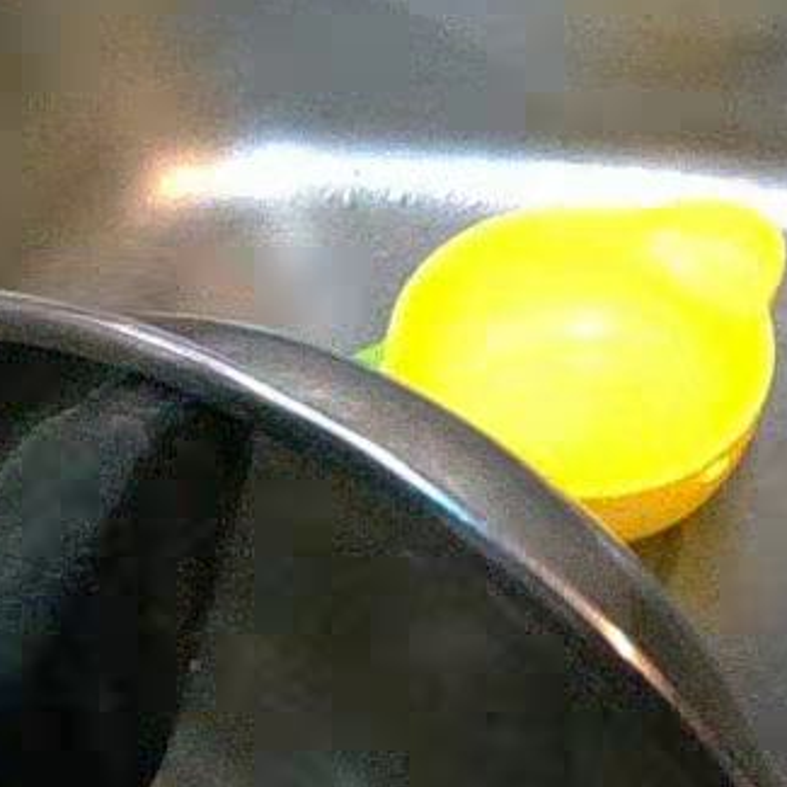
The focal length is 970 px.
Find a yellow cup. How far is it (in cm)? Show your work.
Pixel: (584, 352)
Opposite edges: (473, 226), (757, 421)
Size in pixels = √((757 − 473)² + (421 − 226)²) = 345 px
Real size ≈ 9.9 cm
Depth = focal length × real size ÷ size in pixels = 970 × 9.9 ÷ 345 = 27.8 cm
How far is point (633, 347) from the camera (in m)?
0.276
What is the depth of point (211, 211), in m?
0.364
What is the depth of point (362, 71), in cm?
34.4
